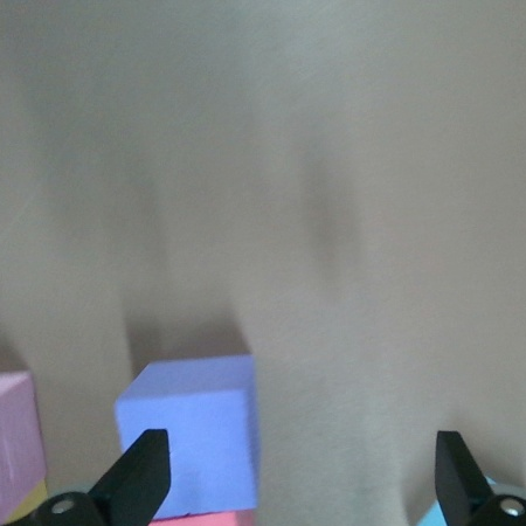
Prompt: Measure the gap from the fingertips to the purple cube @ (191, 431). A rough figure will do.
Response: 0.06 metres

